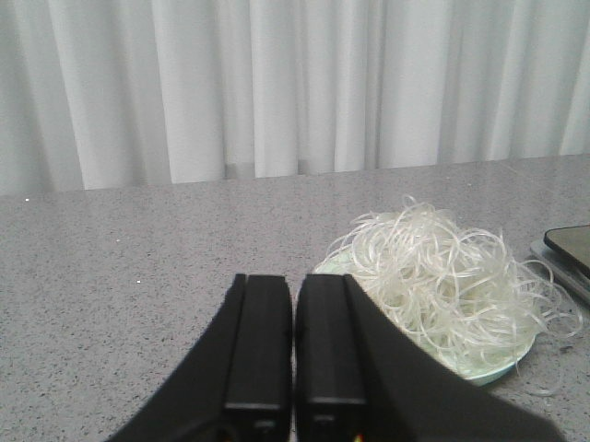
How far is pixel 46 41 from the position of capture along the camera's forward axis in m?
0.643

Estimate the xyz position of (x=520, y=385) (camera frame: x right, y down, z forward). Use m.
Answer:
(0.157, 0.129, 0.318)

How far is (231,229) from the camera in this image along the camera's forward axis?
553 millimetres

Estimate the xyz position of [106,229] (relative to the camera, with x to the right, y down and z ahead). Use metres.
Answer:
(-0.235, 0.036, 0.564)

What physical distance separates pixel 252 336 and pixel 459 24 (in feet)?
2.395

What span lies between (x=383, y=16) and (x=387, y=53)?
0.055 meters

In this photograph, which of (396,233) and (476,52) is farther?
(476,52)

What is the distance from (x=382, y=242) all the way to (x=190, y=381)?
11.68 inches

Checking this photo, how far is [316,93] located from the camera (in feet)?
2.352

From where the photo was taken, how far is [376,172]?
72.4 centimetres

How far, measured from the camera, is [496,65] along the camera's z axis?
71.9 centimetres

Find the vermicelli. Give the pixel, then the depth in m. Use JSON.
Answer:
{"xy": [442, 277], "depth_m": 0.333}

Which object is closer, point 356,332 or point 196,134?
point 356,332

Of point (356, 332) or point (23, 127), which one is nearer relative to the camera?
point (356, 332)

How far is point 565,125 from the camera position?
2.537ft

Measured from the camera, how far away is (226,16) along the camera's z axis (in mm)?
657

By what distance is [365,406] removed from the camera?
7.5 centimetres

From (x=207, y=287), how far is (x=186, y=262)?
5.8 cm
